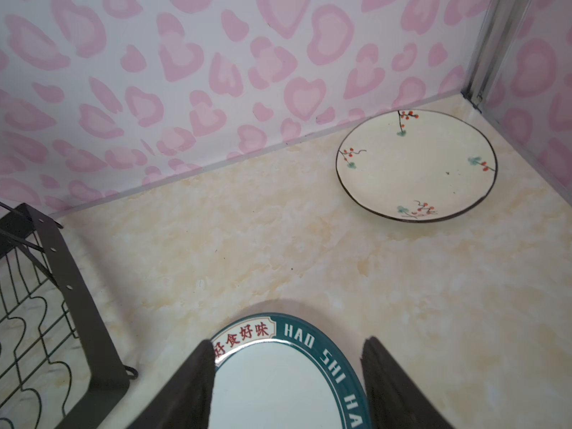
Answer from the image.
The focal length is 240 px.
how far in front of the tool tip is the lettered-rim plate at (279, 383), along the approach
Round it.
It's 0.09 metres.
